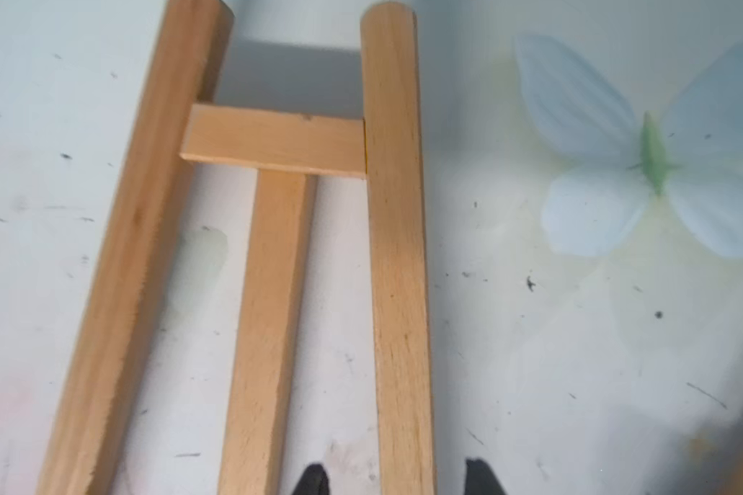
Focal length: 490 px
the corner easel at (187,132) from gripper fingertips (meters): 0.125
